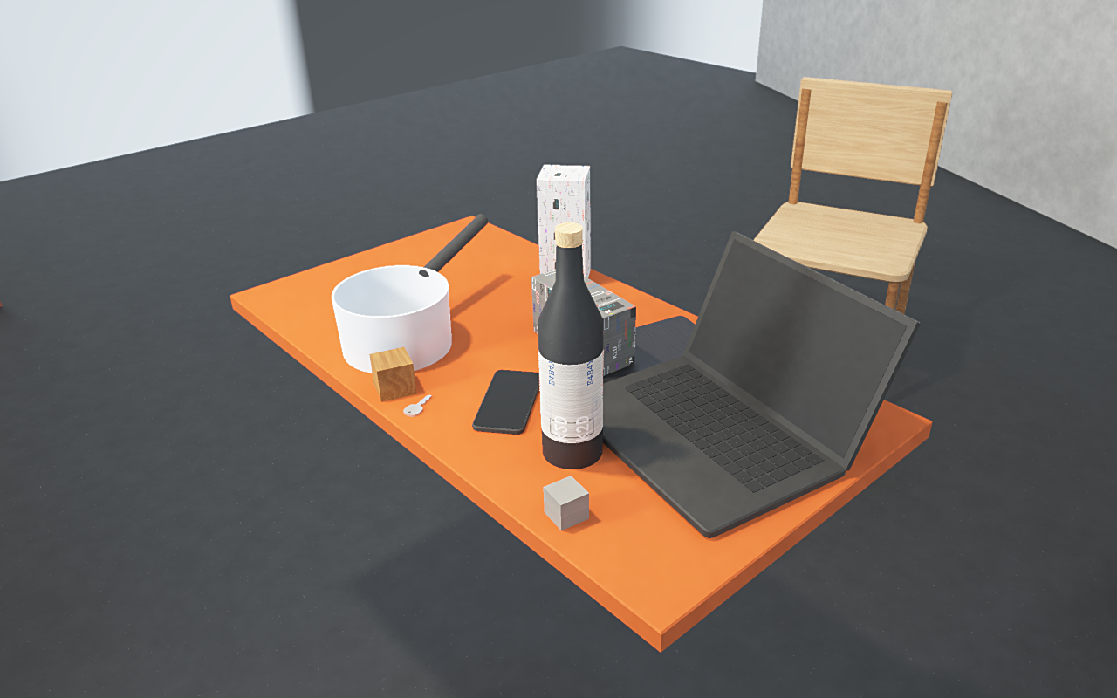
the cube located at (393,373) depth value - 119 centimeters
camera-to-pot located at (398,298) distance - 138 centimeters
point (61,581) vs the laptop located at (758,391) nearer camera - the laptop located at (758,391)
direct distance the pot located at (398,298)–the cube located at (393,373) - 23 centimeters
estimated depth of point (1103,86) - 346 centimeters
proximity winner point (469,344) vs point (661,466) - point (661,466)
